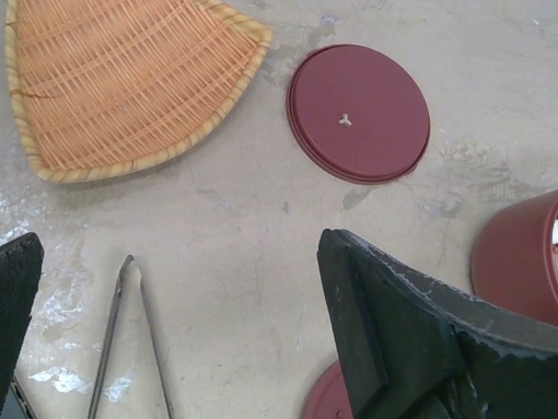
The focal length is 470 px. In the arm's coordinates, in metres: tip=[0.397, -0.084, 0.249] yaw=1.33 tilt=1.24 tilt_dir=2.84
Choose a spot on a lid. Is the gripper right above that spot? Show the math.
Lid: at (358, 117)
Going straight down, the gripper lands at: (152, 306)
Offset right in the image ≈ 0.183 m
Offset up in the image ≈ 0.169 m
Image right, in the arm's axes = (cos(yaw), sin(yaw)) = (cos(1.33), sin(1.33)) = (0.238, 0.971)
Image up, in the arm's axes = (-sin(yaw), cos(yaw)) = (-0.971, 0.238)
Move = offset right * image right + offset up * image up = 0.183 * (0.238, 0.971) + 0.169 * (-0.971, 0.238) = (-0.121, 0.218) m
Goal = tip + move = (0.397, -0.084) + (-0.121, 0.218) = (0.276, 0.134) m
Length of the move = sqrt((-0.121)^2 + 0.218^2) = 0.249 m
Lined up (within 0.02 m)? 0.249 >= 0.02, so no
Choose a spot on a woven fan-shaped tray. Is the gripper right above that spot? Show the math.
Woven fan-shaped tray: at (136, 55)
Going straight down, the gripper lands at: (152, 306)
Offset right in the image ≈ -0.025 m
Offset up in the image ≈ 0.215 m
Image right, in the arm's axes = (cos(yaw), sin(yaw)) = (cos(1.33), sin(1.33)) = (0.238, 0.971)
Image up, in the arm's axes = (-sin(yaw), cos(yaw)) = (-0.971, 0.238)
Move = offset right * image right + offset up * image up = -0.025 * (0.238, 0.971) + 0.215 * (-0.971, 0.238) = (-0.215, 0.027) m
Goal = tip + move = (0.397, -0.084) + (-0.215, 0.027) = (0.182, -0.057) m
Length of the move = sqrt((-0.215)^2 + 0.027^2) = 0.217 m
Lined up (within 0.02 m)? 0.217 >= 0.02, so no
